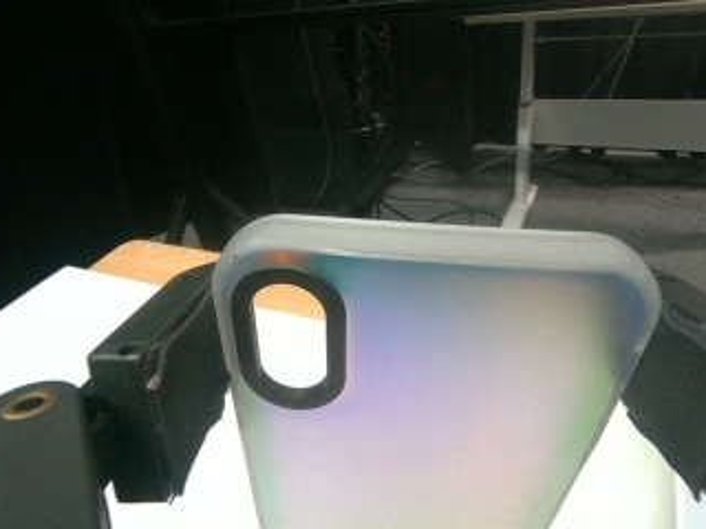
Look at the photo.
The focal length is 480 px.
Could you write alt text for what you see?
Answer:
A pale, iridescent phone case is held between two black gripper fingers above a white surface, with a dim room and cables behind.
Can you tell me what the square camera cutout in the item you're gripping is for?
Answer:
The cutout isn't square; it's an elongated oval with a black rim, and it leaves room for a phone's camera.
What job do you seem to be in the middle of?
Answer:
I seem to be picking up or moving a phone case, holding it between my gripper's two fingers.
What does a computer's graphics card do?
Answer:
A graphics card processes and renders the images that a computer shows on its display.
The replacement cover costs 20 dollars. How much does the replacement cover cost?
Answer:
The replacement cover costs 20 dollars.
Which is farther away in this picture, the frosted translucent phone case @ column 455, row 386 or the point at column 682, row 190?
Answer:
the point at column 682, row 190
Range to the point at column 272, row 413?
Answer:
8.4 cm
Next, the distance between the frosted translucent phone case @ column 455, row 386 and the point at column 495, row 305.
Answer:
1.7 cm
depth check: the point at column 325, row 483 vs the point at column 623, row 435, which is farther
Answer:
the point at column 623, row 435
